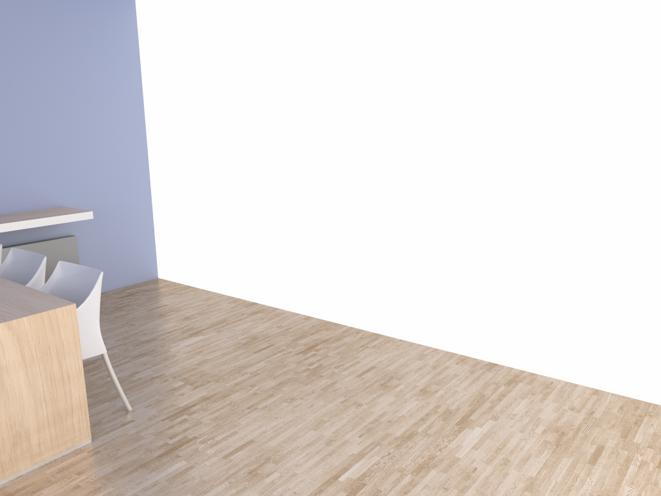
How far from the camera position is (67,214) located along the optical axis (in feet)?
14.8

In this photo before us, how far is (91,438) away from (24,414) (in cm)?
42

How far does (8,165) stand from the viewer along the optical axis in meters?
4.56

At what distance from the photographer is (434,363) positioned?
3.68 m

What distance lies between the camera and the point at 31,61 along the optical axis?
15.1 feet

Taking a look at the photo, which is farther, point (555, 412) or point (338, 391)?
point (338, 391)

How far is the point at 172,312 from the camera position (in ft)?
15.6

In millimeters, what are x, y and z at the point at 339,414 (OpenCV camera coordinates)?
(50, 891, 3056)

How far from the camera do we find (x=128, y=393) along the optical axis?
3.33 m

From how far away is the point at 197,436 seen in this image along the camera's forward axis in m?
2.87

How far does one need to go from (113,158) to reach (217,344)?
2283mm

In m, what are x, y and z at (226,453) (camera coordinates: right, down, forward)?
(-0.49, 0.97, 2.71)

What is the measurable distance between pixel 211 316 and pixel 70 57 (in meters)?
2.50

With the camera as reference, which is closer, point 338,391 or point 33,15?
point 338,391

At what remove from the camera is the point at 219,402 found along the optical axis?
322cm

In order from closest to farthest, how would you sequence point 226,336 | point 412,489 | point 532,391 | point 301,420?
point 412,489
point 301,420
point 532,391
point 226,336

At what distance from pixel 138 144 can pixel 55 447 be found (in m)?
3.42

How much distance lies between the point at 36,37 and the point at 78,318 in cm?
291

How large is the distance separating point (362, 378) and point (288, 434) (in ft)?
2.43

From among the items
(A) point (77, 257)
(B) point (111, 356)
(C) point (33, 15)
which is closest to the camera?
(B) point (111, 356)

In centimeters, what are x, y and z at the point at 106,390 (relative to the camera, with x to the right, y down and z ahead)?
(-132, 84, 338)

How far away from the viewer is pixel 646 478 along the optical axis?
248 cm
